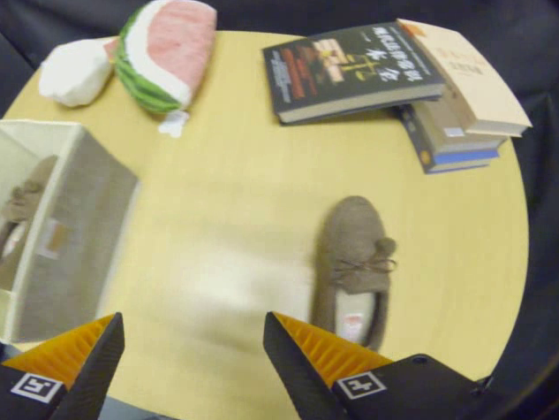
the tabletop seen at 230,207 → the box seen at 71,241 length: 21 centimeters.
the box seen at 71,241 camera distance: 23 centimeters.
the tabletop seen at 230,207 camera distance: 37 centimeters.
